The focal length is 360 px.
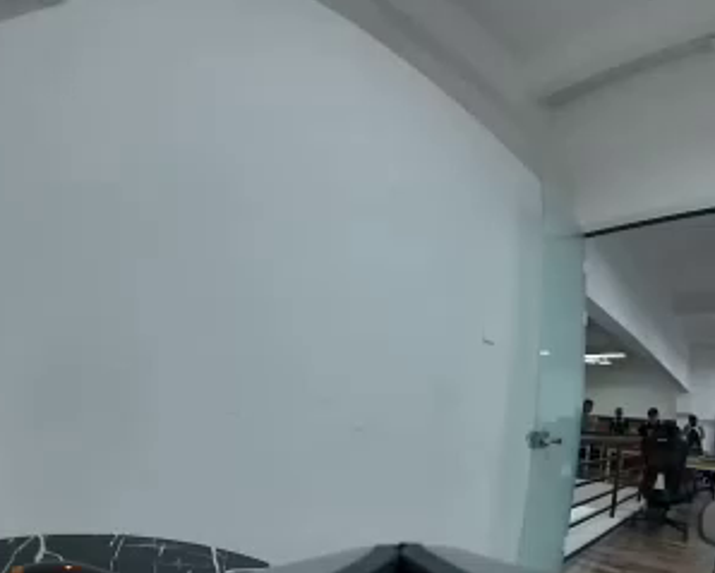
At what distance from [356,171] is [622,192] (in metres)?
1.821

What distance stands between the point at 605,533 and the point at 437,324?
3.193 m

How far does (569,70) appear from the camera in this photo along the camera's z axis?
2114mm

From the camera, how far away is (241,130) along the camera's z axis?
987 mm

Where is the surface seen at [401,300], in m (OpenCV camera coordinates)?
(0.149, 0.046, 1.223)

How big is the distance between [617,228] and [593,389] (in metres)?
2.697

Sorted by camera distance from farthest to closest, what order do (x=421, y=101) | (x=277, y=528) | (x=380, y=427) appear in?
(x=421, y=101) > (x=380, y=427) > (x=277, y=528)

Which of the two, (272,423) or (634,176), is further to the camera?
(634,176)

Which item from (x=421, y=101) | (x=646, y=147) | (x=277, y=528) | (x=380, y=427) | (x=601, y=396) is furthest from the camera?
(x=601, y=396)

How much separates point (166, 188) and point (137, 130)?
6.49 inches

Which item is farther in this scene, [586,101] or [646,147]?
[586,101]

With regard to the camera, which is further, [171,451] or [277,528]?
[277,528]

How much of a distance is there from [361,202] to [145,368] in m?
0.796

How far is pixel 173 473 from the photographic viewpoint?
2.337 feet

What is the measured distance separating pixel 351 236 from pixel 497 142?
1.171 metres

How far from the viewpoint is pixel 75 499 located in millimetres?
575

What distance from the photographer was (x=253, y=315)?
3.004 ft

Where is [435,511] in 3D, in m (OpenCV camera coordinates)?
(0.284, 0.827, 1.139)

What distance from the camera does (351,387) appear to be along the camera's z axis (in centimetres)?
104.3

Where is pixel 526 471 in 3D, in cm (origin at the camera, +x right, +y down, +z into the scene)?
(83.9, 88.8, 150.2)

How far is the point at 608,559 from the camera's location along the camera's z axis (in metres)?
1.896

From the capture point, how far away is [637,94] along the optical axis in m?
2.003

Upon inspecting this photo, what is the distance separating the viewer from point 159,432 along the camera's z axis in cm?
72.2
